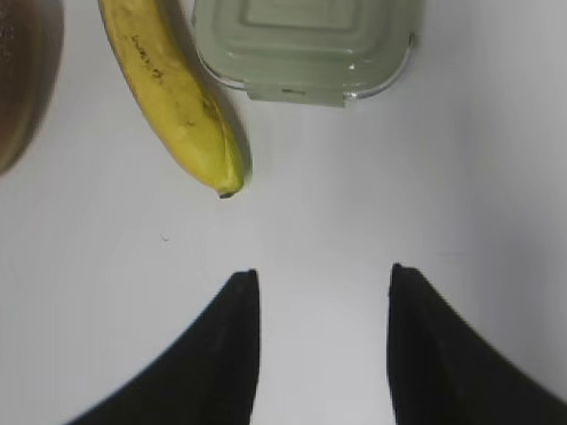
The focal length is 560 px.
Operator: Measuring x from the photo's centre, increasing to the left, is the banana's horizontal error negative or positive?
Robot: positive
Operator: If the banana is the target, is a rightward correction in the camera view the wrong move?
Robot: yes
